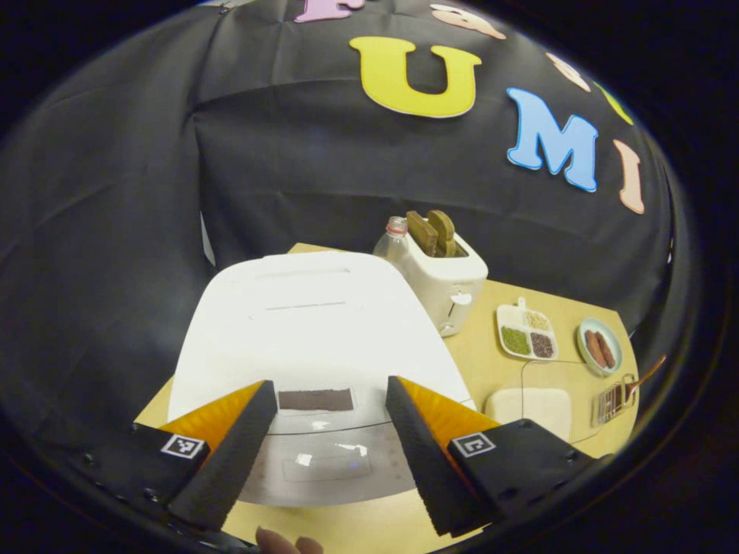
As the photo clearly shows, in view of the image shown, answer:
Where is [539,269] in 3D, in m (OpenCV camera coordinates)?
(0.562, -0.030, 0.668)

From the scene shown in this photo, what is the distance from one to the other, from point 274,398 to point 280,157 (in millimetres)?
619

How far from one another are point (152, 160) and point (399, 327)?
2.410ft

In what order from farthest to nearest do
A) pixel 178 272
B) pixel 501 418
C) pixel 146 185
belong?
pixel 178 272, pixel 146 185, pixel 501 418

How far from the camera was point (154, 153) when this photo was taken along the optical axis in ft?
1.252

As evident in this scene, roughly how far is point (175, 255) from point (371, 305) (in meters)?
0.653

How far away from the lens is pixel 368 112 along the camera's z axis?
45.7cm

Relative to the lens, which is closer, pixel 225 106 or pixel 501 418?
pixel 501 418

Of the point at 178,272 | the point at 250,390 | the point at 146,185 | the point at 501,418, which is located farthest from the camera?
the point at 178,272

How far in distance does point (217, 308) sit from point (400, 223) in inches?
11.98

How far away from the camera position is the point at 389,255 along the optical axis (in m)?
0.419

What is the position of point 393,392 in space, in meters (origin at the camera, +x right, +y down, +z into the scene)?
(0.018, 0.081, 0.138)

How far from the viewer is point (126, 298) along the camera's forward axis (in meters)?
0.405

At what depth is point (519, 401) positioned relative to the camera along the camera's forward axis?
349mm

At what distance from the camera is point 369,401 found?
15.3 centimetres

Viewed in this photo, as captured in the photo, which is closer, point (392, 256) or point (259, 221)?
point (392, 256)

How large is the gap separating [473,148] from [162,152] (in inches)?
31.95

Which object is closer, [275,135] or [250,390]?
[250,390]

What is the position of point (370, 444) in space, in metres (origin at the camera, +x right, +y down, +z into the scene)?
(0.006, 0.122, 0.125)

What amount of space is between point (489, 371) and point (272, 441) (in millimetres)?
440

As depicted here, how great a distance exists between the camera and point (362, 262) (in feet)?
0.965

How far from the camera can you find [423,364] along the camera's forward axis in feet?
0.597

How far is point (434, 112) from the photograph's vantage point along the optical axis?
0.438 metres
